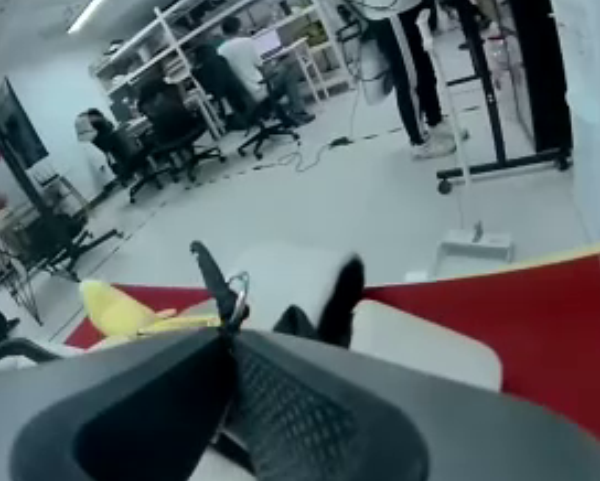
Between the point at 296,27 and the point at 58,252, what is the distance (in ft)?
11.678

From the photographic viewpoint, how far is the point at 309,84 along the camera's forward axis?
10.654ft

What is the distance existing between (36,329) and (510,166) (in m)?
3.086

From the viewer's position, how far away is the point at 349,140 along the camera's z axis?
8.008ft

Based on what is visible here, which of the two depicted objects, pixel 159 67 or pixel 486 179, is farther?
pixel 159 67

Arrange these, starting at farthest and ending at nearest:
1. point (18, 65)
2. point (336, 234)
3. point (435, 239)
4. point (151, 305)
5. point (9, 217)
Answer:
point (18, 65), point (9, 217), point (336, 234), point (435, 239), point (151, 305)

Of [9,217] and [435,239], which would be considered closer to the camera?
[435,239]

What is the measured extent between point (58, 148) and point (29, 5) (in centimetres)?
201.8

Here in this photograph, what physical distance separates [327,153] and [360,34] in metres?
1.036

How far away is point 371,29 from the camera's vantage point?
1374mm

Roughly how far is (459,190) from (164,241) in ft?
6.669

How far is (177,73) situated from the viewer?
3.866m

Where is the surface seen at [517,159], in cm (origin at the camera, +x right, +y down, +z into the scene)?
(95.2, -30.6, 133.5)

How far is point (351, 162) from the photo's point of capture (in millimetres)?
2160

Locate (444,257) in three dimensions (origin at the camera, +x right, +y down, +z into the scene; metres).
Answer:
(0.522, 0.070, 1.213)

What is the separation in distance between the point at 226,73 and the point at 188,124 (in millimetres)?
1064

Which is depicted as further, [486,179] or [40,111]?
[40,111]

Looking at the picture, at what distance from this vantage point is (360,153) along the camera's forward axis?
2.200 meters

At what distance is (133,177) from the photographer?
4236 mm

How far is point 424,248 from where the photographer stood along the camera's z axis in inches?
52.32

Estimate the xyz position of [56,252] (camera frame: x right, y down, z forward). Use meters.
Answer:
(-2.457, 0.226, 2.874)

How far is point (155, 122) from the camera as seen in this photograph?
3.190 m

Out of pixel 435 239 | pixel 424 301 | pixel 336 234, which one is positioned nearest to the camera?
pixel 424 301
